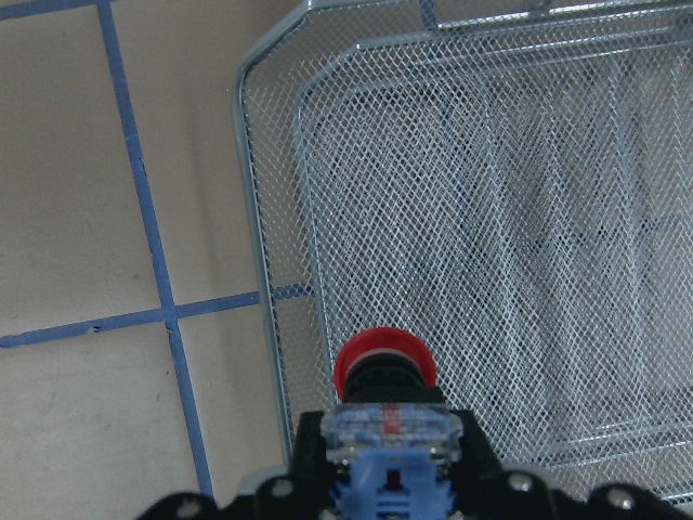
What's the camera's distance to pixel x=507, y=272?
around 37.0 cm

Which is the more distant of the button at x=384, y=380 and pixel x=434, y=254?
pixel x=434, y=254

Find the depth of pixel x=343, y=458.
around 12.7 cm

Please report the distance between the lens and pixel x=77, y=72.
around 36.5 cm

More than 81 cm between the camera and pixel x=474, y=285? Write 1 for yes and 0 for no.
0

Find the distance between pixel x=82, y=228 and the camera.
around 37.6 cm

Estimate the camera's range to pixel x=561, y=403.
around 37.4 cm

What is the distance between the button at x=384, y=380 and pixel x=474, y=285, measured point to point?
around 21.7 cm

